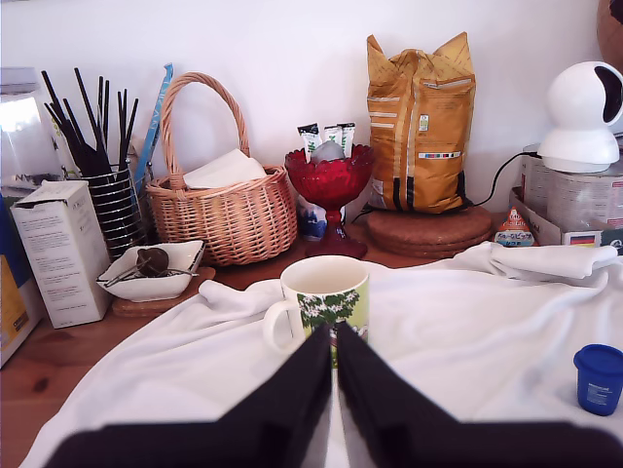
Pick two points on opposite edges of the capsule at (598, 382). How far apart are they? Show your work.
Physical span: about 5.2 cm
Edge pixels: (598, 344), (598, 414)
Apparent span = 414 - 344 = 70 px
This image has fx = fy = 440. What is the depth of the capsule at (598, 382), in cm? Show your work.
Distance = focal length * physical span / apparent span = 440 * 5.2 / 70 = 32.7 cm
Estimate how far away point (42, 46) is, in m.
0.685
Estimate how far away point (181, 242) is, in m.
0.636
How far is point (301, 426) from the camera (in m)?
0.082
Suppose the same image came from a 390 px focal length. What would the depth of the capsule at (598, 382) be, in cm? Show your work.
Distance = focal length * physical span / apparent span = 390 * 5.2 / 70 = 29.0 cm
